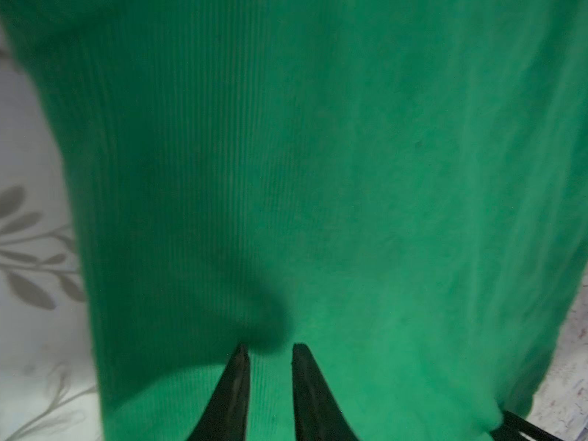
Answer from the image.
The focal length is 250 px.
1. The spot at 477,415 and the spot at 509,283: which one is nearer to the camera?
spot at 509,283
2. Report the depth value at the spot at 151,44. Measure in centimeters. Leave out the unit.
6.0
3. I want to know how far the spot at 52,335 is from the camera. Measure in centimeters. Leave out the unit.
6.7
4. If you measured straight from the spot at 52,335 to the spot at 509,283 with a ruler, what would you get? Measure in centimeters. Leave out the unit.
23.5
